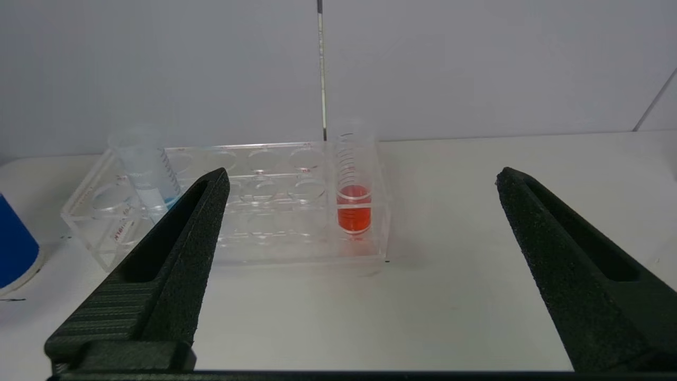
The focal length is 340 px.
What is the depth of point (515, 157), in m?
0.43
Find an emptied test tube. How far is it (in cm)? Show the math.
Position in the image: (156, 183)
Endpoints: (129, 179), (167, 158)
Apparent span = √((167 − 129)² + (179 − 158)²) = 43 px
True span ≈ 3.0 cm
Distance from the camera = focal length × true span / apparent span = 340 × 3.0 / 43 = 23.7 cm
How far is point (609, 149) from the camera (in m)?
0.43
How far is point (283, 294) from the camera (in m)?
0.29
